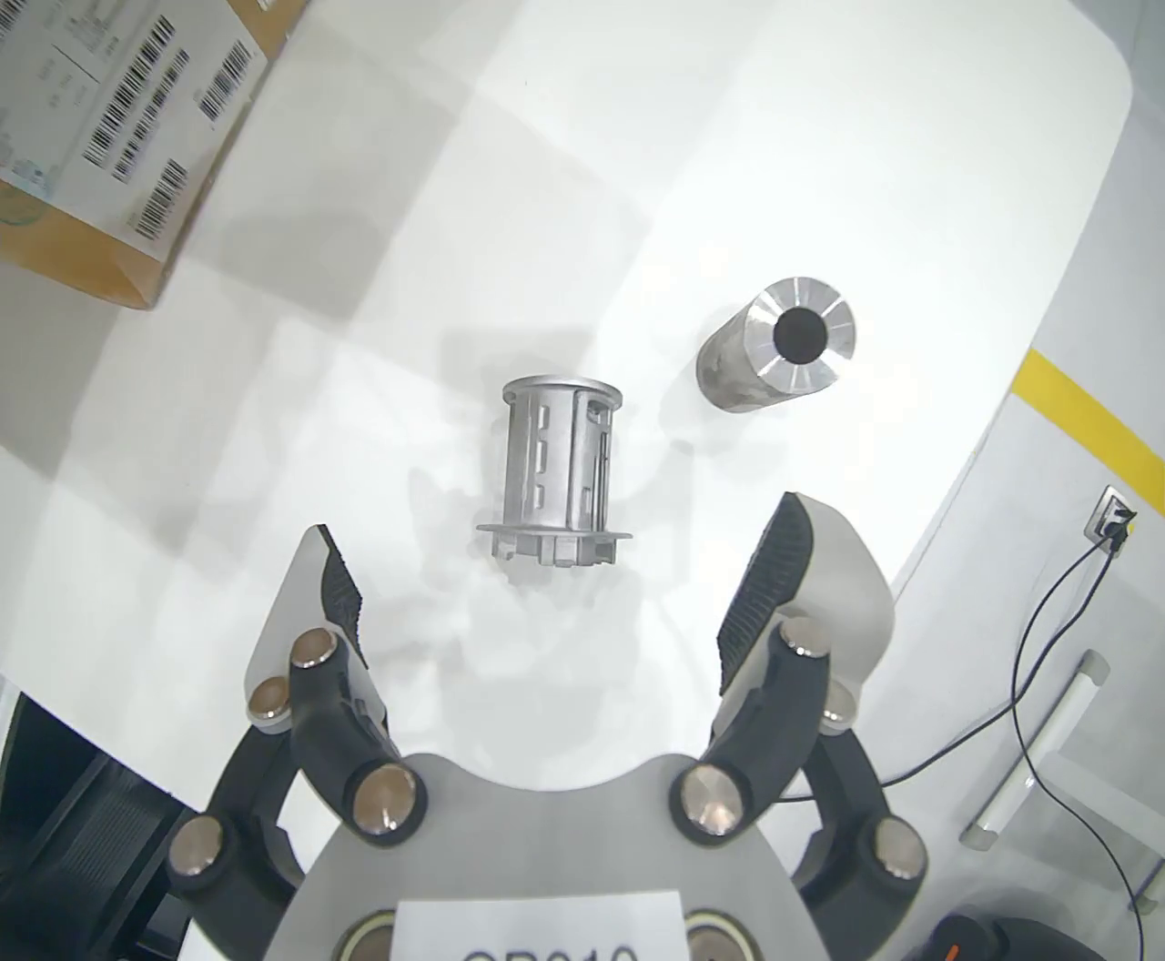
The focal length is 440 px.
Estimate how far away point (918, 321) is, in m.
0.19
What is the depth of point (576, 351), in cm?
19.3
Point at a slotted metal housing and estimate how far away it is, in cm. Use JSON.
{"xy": [555, 468], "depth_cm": 15.4}
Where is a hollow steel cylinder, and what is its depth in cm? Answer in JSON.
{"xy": [777, 343], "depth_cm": 13.9}
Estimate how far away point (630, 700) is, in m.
0.21
